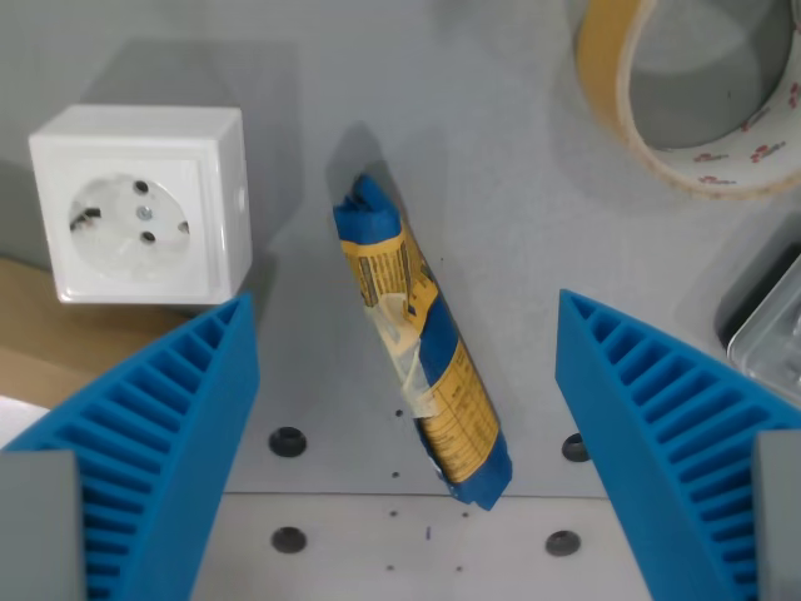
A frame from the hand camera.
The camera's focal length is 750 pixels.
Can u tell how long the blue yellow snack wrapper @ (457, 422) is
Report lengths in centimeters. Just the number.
14.9
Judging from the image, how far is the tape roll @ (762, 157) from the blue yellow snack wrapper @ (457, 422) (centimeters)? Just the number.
15.2
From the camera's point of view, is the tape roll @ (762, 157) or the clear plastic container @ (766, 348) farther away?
clear plastic container
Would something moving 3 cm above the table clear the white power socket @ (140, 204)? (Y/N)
N
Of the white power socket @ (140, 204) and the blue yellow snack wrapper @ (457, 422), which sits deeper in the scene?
blue yellow snack wrapper
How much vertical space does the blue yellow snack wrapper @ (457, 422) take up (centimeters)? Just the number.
3.7
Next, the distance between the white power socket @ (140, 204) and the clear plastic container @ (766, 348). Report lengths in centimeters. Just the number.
25.3
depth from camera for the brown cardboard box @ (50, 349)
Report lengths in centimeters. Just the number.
27.4
